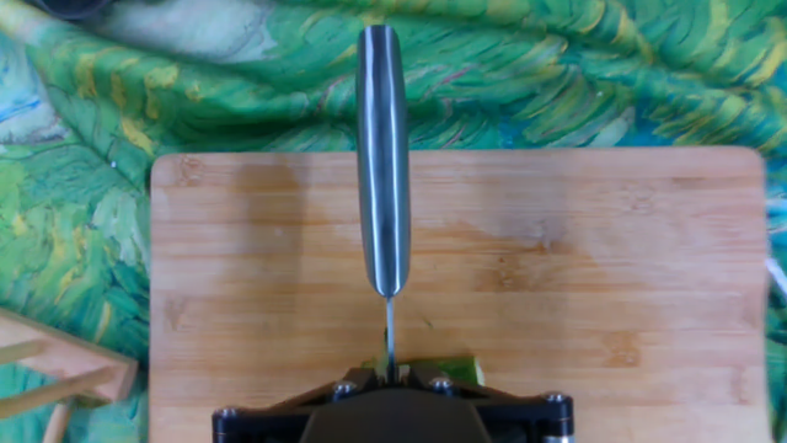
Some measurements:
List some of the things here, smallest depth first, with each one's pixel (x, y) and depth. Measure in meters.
- wooden cutting board: [628, 283], 0.303 m
- green patterned cloth: [87, 108], 0.309 m

